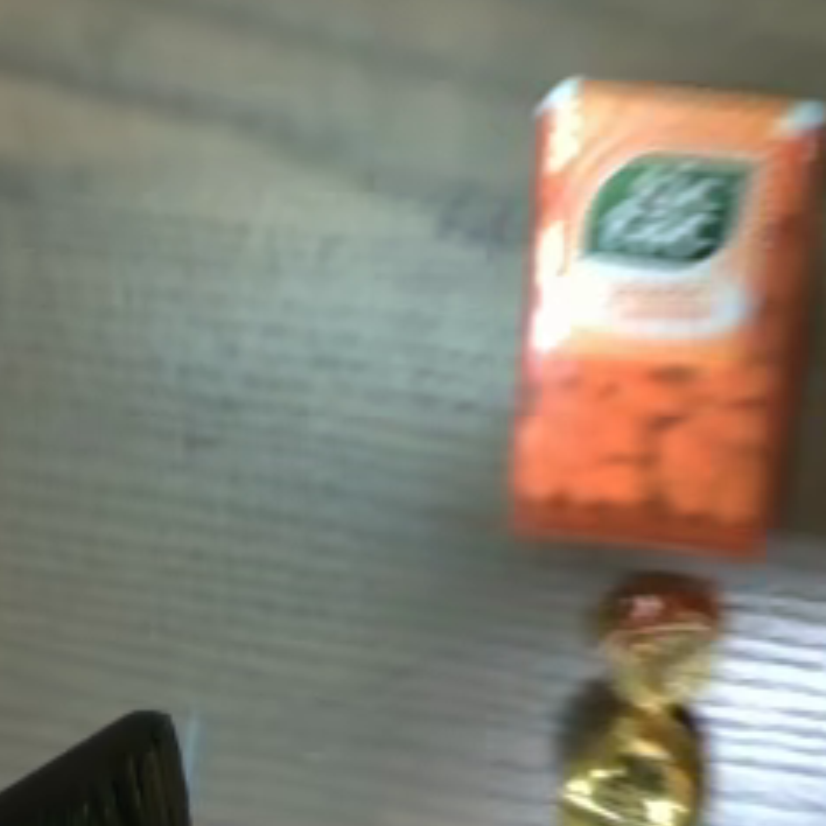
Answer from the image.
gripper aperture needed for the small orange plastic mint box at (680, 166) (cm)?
3.7

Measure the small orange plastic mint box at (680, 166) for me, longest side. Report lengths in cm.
6.4

